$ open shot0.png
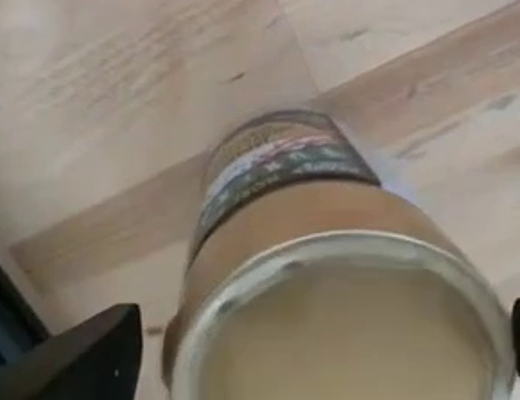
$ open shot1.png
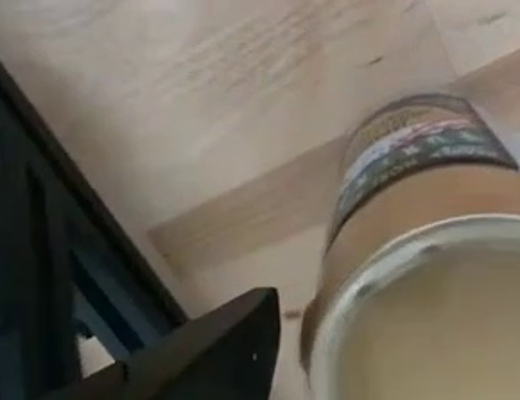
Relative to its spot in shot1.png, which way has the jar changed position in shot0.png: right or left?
left
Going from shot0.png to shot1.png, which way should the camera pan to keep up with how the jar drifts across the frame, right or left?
right
